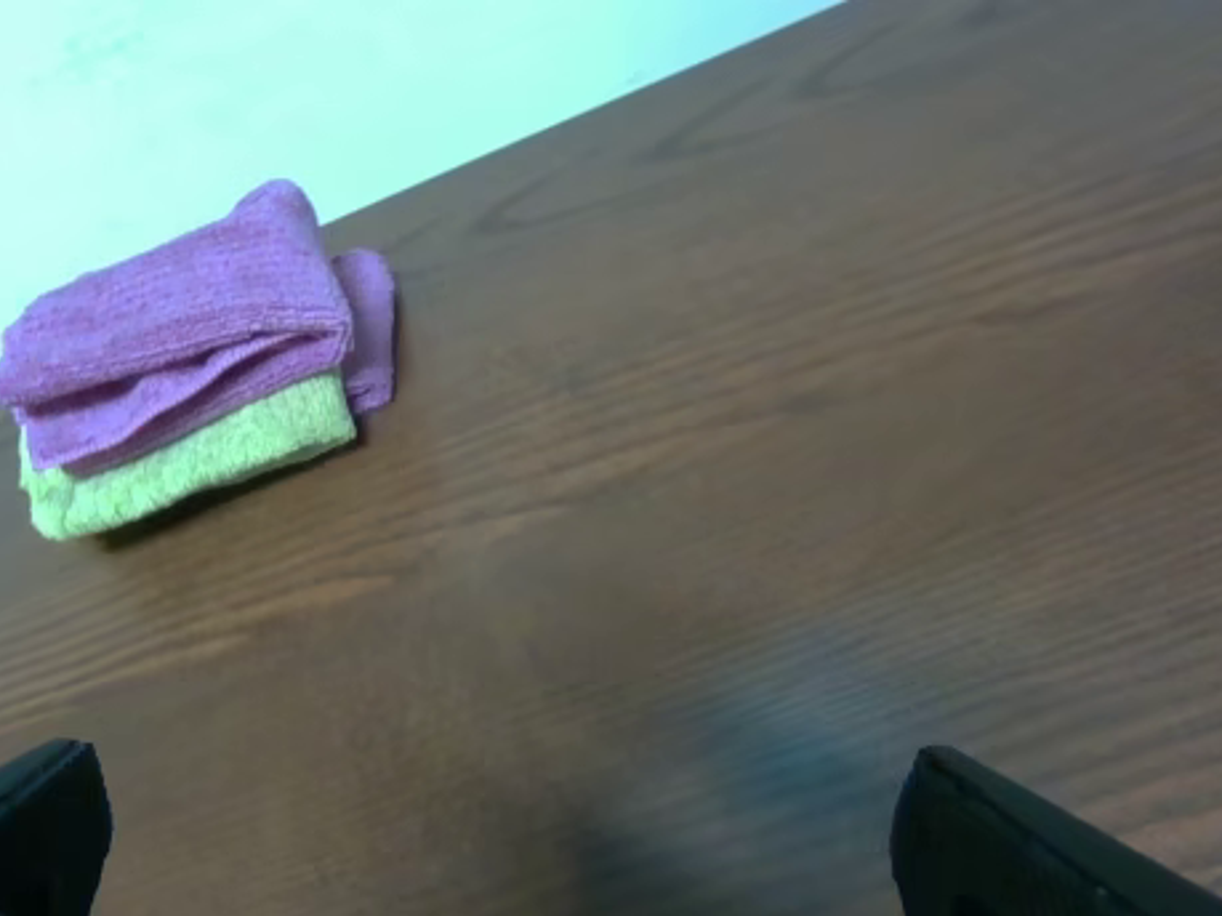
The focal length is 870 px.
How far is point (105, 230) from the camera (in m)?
0.579
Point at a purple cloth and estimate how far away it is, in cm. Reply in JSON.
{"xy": [193, 328], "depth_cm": 35.4}
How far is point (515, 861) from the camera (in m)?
0.237
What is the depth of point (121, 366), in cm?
35.2
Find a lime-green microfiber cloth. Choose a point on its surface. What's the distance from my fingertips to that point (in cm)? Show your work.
Where the fingertips would meet: at (483, 786), depth ≈ 9.5 cm
Lime-green microfiber cloth: at (291, 424), depth ≈ 37.6 cm
Forward = object depth - fingertip depth = 37.6 - 9.5 = 28.1 cm
Right of the fingertips ≈ -8.6 cm
Down from the fingertips ≈ -5.8 cm
Total distance = √(forward² + right² + down²) = √(28.1² + (-8.6)² + (-5.8)²) = 30.0 cm
